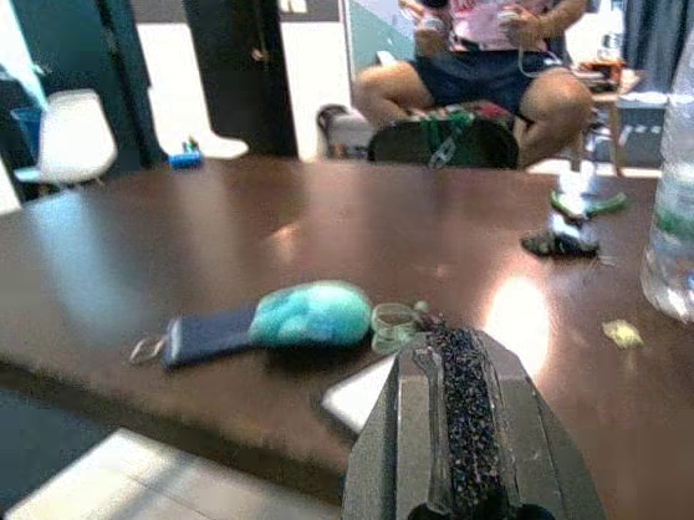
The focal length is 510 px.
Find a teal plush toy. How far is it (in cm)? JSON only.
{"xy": [321, 314], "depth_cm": 35.7}
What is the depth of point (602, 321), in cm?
38.8
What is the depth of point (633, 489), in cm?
24.9
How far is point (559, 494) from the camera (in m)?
0.069
